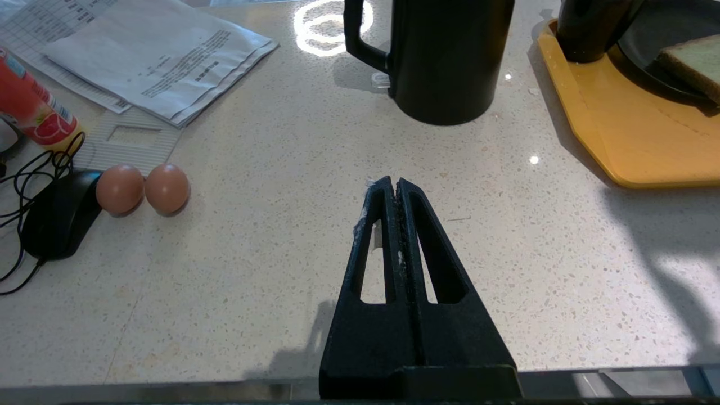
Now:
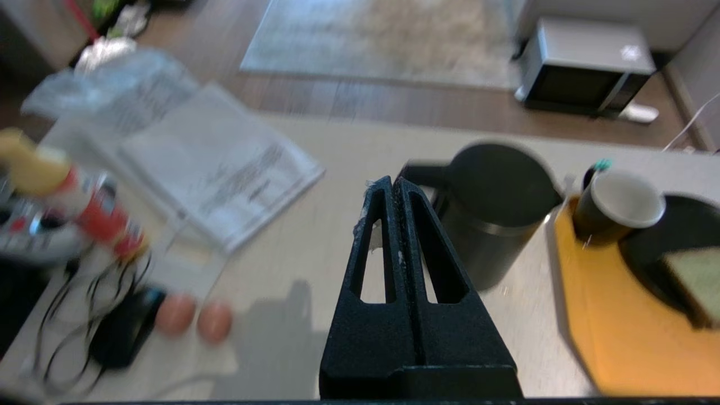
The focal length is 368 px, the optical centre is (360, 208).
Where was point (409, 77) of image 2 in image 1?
hidden
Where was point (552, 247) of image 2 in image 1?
[540, 70]
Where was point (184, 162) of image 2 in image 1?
[120, 57]
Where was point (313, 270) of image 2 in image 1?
[276, 130]
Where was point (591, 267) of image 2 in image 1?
[584, 81]
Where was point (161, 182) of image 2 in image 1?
[95, 77]
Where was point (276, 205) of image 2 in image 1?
[228, 80]
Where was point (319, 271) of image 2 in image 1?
[284, 130]
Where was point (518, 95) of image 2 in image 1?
hidden
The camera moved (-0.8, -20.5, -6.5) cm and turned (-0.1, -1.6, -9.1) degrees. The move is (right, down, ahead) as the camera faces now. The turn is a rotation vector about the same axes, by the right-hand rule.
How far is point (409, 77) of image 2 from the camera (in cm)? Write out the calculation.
Match in image 1: hidden, so can't triangulate
Estimated depth ≈ 201.1 cm
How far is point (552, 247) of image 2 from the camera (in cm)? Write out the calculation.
Match in image 1: (540, 70)
Lens distortion: small
Without the rotation = (540, 70) rotated by (0.1, 1.6, 9.1) degrees = (573, 99)
Shift in y = 99 − 247 = -148 px
Pixels from centre = 99 − 208 = -109 px
Depth = (focal length × move down − pixels from centre × move ahead) ÷ shift = (368 × (-20.5) − (-109) × (-6.5)) ÷ (-148) = (-7544 − 708.5) ÷ (-148) = -8252.5 ÷ (-148) = 55.8 cm
